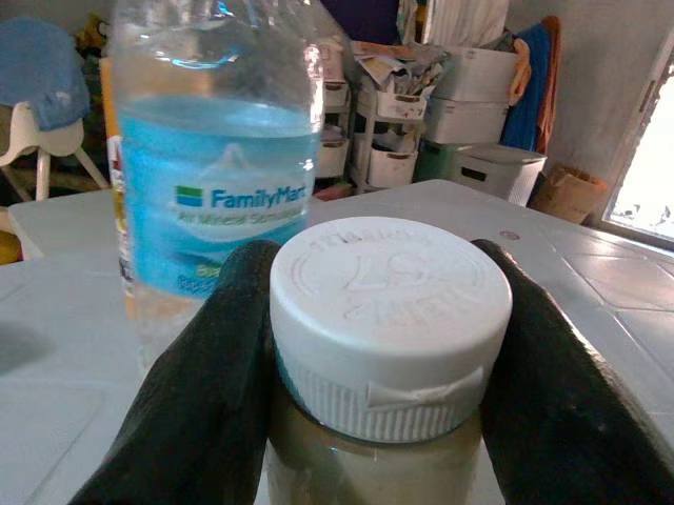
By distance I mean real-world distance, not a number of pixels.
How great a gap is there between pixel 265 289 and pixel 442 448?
0.037m

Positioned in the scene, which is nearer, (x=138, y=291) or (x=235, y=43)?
(x=235, y=43)

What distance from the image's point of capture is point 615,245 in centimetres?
52.6

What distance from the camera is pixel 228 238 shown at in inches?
4.57

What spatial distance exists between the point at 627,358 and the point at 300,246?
1.084 ft

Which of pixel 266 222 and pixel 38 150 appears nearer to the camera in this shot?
pixel 266 222

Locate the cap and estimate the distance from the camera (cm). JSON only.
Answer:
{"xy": [390, 317], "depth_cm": 5.8}

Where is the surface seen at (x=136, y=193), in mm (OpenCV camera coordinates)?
(-55, -15, 119)

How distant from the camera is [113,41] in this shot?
11.6 cm

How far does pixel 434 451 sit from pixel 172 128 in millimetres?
93

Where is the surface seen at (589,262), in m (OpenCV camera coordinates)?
(0.283, 0.018, 0.466)

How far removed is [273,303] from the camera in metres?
0.063

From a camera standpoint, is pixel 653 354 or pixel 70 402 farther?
pixel 653 354

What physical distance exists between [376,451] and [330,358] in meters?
0.017

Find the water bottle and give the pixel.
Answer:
(216,189)

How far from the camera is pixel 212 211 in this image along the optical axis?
11.1cm

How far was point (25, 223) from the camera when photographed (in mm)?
947

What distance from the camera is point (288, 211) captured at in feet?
0.412

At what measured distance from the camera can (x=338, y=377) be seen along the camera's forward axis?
2.20 inches
